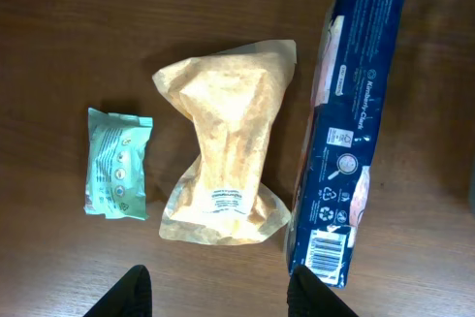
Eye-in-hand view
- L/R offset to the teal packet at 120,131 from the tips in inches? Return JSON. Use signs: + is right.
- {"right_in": -4.5}
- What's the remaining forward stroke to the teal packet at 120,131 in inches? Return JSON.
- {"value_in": 9.3}
